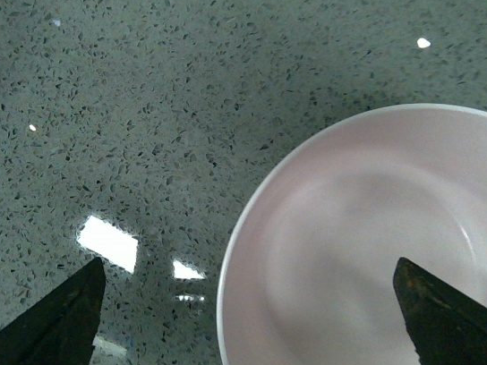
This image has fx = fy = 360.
fingertip advance needed to reach the plate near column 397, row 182:
4.6 cm
gripper-frame in-plane gripper move to the plate:
right: 6.4 cm, up: 0.2 cm
